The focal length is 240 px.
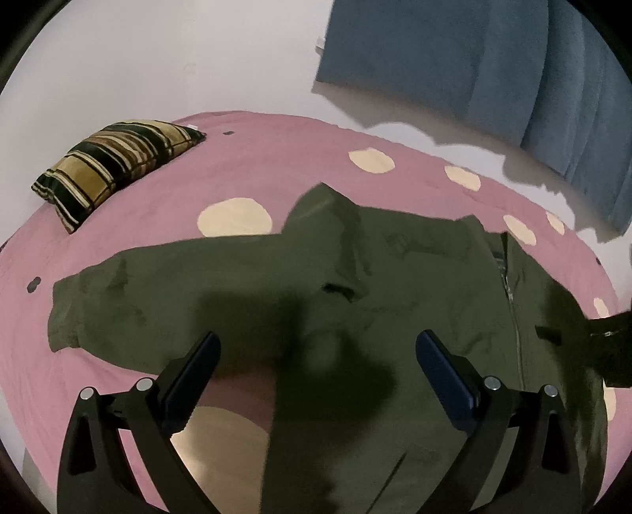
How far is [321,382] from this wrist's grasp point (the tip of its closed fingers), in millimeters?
70

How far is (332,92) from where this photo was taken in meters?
0.671

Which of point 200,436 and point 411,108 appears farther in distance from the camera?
point 411,108

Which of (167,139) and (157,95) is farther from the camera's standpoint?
(157,95)

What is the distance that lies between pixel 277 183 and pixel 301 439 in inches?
13.87

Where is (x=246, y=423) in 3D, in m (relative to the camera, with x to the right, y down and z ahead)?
(-0.050, 0.115, 0.145)

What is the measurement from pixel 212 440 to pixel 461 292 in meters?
0.299

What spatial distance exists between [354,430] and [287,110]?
92.5 centimetres

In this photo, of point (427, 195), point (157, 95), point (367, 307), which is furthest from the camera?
point (157, 95)

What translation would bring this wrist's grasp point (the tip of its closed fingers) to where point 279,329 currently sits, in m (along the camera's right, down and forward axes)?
(-0.025, 0.009, 0.032)

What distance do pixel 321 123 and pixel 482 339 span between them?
0.635 m

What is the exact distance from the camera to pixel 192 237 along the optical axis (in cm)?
27.1

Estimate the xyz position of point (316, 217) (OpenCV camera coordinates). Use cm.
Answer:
(0.0, -4.6, 23.1)

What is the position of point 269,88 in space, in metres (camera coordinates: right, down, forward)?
(-0.170, -0.644, 0.708)

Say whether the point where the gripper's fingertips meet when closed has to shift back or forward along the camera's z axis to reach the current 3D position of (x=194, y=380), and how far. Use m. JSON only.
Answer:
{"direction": "back", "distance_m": 0.054}

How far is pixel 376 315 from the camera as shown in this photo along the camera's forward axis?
0.730 ft

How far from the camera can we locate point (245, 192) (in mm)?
350

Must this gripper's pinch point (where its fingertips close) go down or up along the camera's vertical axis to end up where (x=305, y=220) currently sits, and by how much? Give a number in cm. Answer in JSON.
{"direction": "up", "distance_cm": 7.7}

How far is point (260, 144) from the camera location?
47.7cm

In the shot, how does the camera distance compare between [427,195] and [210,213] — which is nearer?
[210,213]

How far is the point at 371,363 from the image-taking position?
0.189 metres

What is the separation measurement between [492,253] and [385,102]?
0.605 meters

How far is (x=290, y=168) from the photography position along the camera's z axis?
0.416m

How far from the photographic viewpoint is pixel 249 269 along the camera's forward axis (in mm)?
235

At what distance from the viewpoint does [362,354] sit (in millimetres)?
194

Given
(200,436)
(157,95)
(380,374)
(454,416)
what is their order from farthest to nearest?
(157,95) > (380,374) > (200,436) > (454,416)

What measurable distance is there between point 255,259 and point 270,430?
0.164 m
